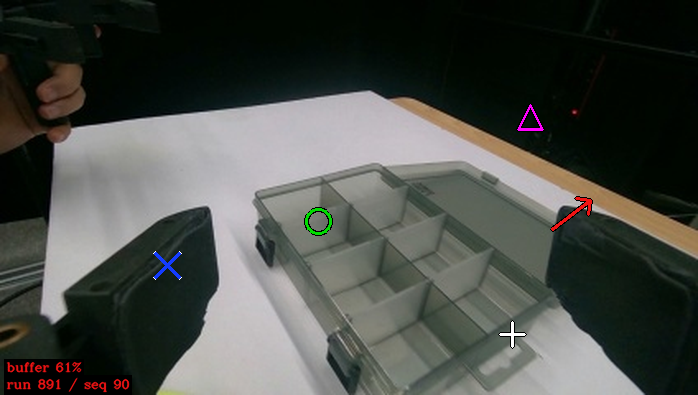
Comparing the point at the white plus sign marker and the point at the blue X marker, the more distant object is the point at the white plus sign marker.
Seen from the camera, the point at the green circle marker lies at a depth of 286 mm.
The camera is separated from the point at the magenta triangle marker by 1572 mm.
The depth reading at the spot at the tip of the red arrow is 437 mm.
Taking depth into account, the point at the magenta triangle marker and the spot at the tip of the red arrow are 1293 mm apart.
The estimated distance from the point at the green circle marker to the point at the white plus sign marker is 156 mm.
